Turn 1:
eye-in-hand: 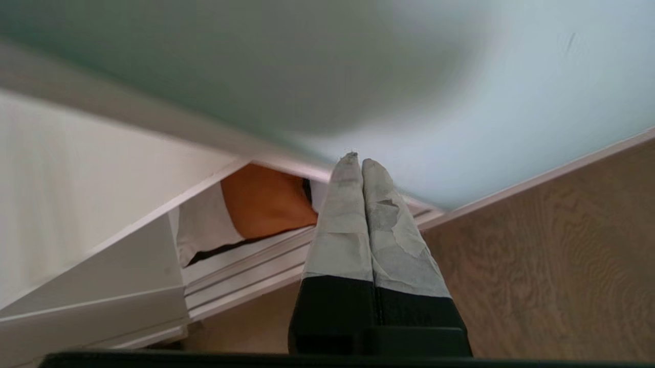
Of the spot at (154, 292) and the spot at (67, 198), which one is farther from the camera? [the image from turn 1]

the spot at (154, 292)

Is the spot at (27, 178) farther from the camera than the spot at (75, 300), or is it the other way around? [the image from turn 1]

the spot at (75, 300)

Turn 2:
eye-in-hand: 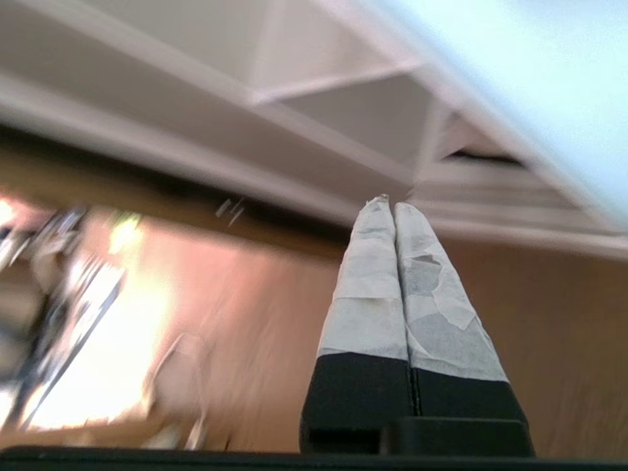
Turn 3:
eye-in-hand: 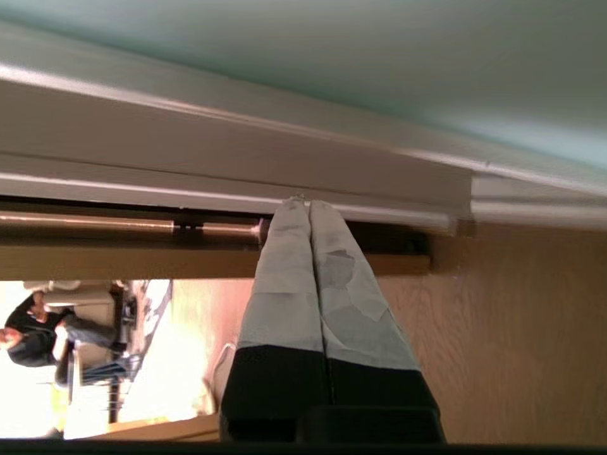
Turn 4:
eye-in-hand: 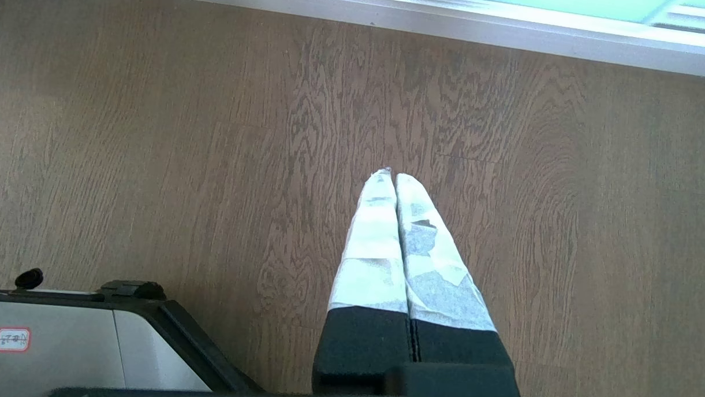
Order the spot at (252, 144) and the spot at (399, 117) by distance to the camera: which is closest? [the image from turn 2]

the spot at (252, 144)

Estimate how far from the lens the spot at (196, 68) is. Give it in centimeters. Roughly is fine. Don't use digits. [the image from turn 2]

sixty-five centimetres

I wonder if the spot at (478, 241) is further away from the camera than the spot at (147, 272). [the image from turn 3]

yes

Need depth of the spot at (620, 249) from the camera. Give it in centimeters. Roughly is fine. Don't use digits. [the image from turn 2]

sixty-four centimetres

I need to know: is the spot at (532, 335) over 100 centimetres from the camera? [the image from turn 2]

no

